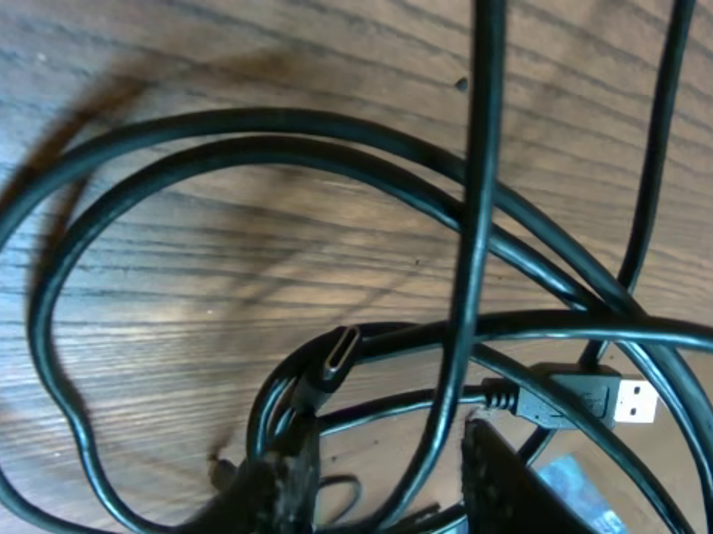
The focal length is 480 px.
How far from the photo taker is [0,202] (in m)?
0.094

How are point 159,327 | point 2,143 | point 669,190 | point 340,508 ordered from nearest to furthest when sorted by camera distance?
point 2,143 → point 159,327 → point 669,190 → point 340,508

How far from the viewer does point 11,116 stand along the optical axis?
8.5cm

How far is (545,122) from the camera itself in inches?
5.80

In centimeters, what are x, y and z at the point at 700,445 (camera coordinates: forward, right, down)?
(9.2, 7.0, 3.7)

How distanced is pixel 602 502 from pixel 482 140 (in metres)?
0.914

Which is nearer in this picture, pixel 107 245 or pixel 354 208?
pixel 107 245

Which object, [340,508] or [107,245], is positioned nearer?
[107,245]

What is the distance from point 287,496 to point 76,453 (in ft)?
0.407

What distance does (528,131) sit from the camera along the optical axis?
0.147 m

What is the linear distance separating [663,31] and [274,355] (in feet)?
0.540

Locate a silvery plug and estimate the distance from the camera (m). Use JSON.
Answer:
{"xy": [632, 401], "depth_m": 0.119}

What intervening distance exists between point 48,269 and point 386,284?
100mm

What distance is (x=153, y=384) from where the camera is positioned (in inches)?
6.02

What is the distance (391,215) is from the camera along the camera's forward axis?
14.6cm

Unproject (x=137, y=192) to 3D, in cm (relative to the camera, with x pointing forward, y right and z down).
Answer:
(9.9, -4.3, -1.5)

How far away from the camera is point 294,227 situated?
13.2cm

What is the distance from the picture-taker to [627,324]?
0.283ft
